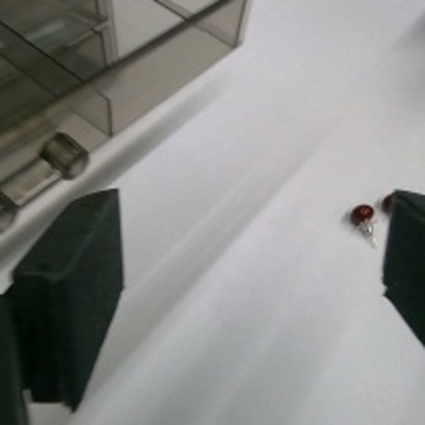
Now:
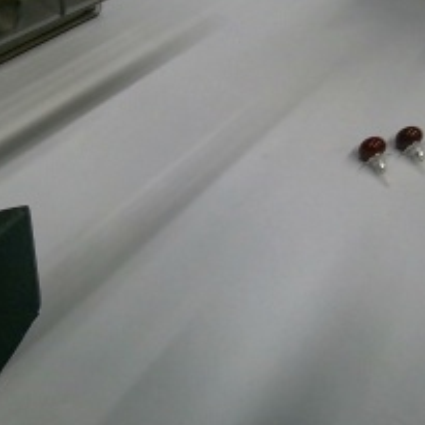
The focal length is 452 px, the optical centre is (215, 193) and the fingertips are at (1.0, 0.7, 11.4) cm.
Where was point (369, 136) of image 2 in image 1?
[360, 203]
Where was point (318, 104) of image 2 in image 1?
[315, 168]
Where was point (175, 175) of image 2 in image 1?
[194, 241]
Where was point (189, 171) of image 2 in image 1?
[207, 237]
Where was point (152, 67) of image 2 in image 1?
[170, 131]
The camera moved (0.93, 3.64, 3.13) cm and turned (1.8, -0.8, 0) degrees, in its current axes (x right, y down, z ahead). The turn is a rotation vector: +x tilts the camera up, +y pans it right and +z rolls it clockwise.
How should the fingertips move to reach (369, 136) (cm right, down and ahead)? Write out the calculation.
Same point in image 1: (360, 203)
Lens distortion: small
Without the rotation = (360, 203) rotated by (-1.8, 0.8, 0) degrees = (367, 217)
Disparity in y = 217 − 136 = 81 px
Pixels from centre = 217 − 193 = 24 px
Depth = (focal length × move down − pixels from centre × move ahead) ÷ disparity = (452 × 3.64 − 24 × 3.13) ÷ 81 = (1645.28 − 75.12) ÷ 81 = 1570.16 ÷ 81 = 19.4 cm
Right of the camera = (x − centre x) × depth ÷ focal length = (369 − 215) × 19.4 ÷ 452 = 6.6 cm
Down from the camera = (y − centre y) × depth ÷ focal length = (136 − 193) × 19.4 ÷ 452 = -2.4 cm
Offset = (right, down, depth) − fingertips = (6.6, -2.4, 19.4) − (1.0, 0.7, 11.4) = (5.6, -3.1, 8.0) cm
Is that point where the fingertips would close? no
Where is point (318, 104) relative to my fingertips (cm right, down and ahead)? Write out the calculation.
Same point in image 1: (315, 168)
Lens distortion: small
Without the rotation = (315, 168) rotated by (-1.8, 0.8, 0) degrees = (322, 182)
Disparity in y = 182 − 104 = 78 px
Pixels from centre = 182 − 193 = -11 px
Depth = (focal length × move down − pixels from centre × move ahead) ÷ disparity = (452 × 3.64 − (-11) × 3.13) ÷ 78 = (1645.28 − (-34.43)) ÷ 78 = 1679.71 ÷ 78 = 21.5 cm
Right of the camera = (x − centre x) × depth ÷ focal length = (318 − 215) × 21.5 ÷ 452 = 4.9 cm
Down from the camera = (y − centre y) × depth ÷ focal length = (104 − 193) × 21.5 ÷ 452 = -4.2 cm
Offset = (right, down, depth) − fingertips = (4.9, -4.2, 21.5) − (1.0, 0.7, 11.4) = (3.9, -4.9, 10.1) cm
Is that point where the fingertips would close? no
